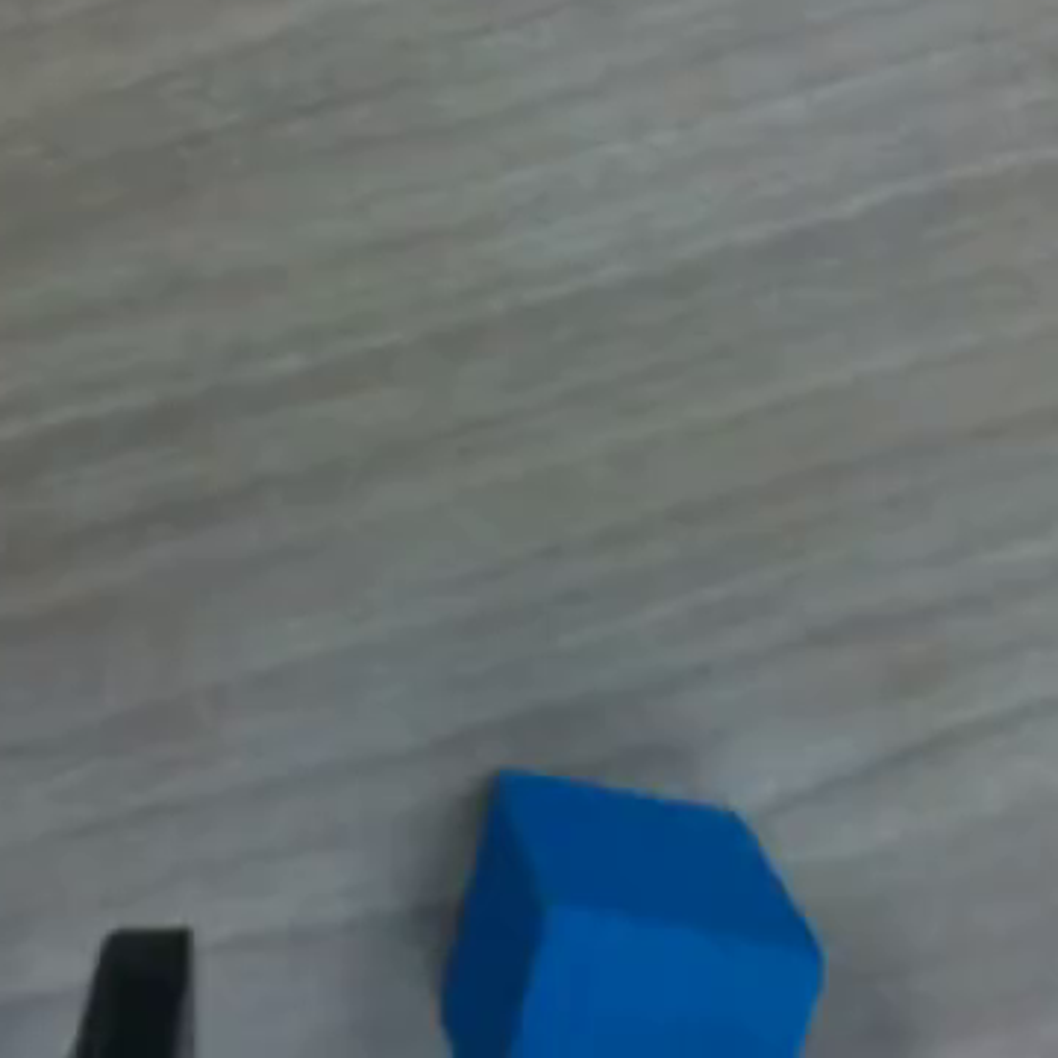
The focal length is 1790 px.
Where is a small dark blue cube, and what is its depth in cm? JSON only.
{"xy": [636, 927], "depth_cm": 15.3}
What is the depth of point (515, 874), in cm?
16.2
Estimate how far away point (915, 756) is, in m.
0.180
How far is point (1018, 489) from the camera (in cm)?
17.4
